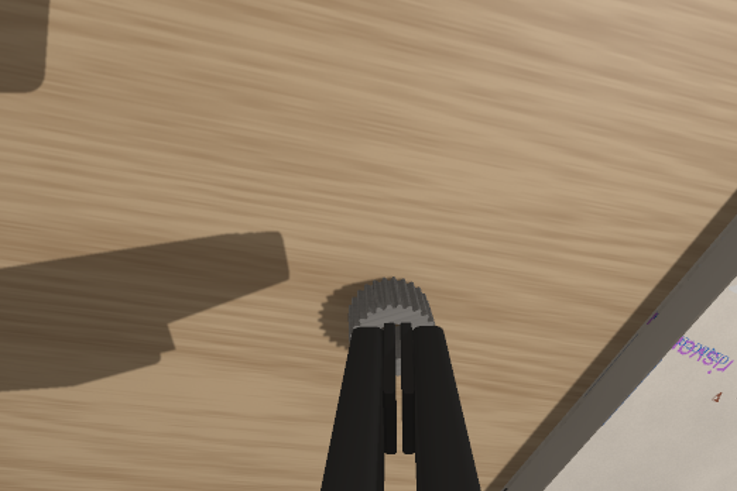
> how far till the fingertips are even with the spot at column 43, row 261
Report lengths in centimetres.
4.4
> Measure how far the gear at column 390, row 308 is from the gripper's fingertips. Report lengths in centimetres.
4.2
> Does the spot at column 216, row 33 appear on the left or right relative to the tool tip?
left
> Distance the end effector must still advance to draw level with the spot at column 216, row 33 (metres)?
0.055
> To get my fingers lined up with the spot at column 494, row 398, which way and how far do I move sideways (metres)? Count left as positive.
-0.038
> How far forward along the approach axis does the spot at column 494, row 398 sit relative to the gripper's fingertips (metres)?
0.054
